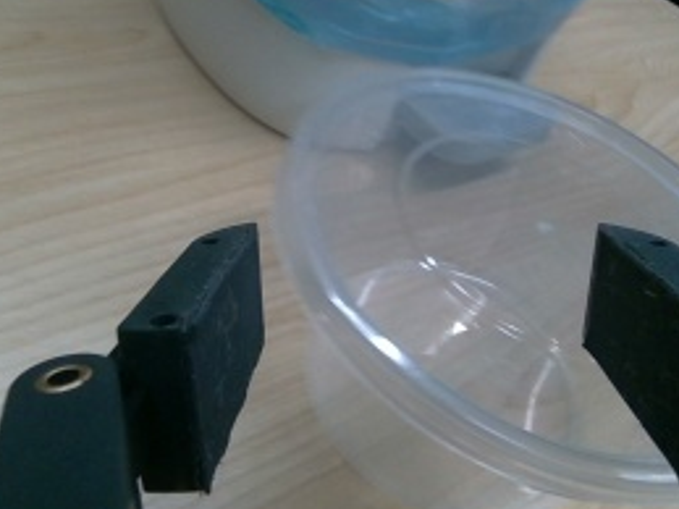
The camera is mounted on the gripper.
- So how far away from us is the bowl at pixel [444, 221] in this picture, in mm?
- 172 millimetres
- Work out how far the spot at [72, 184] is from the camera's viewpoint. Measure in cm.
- 18.7 centimetres
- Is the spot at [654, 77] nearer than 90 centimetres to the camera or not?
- Yes
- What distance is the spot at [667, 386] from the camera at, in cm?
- 7.4 centimetres
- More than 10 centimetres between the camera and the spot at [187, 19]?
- Yes
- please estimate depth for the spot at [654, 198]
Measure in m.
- 0.149 metres
